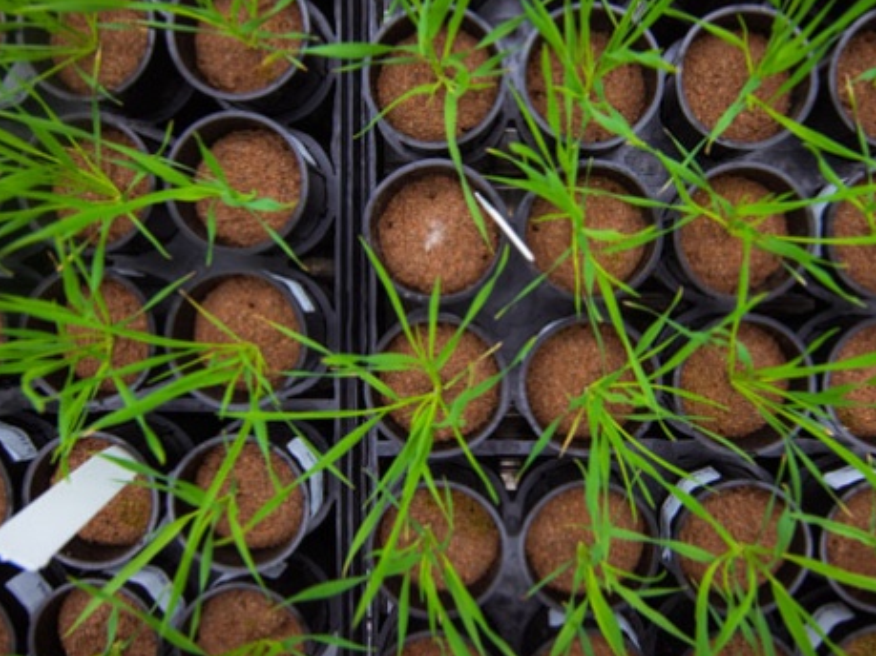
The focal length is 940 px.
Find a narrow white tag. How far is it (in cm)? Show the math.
Position in the image: (60, 512)
Edge pixels: (2, 559), (130, 456)
Apparent span = √((130 - 2)² + (559 - 456)²) = 164 px
Actual span ≈ 6.6 cm
Distance from the camera = focal length × actual span / apparent span = 940 × 6.6 / 164 = 37.8 cm
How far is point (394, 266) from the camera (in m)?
0.472
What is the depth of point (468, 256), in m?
0.470
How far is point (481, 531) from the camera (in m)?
0.485
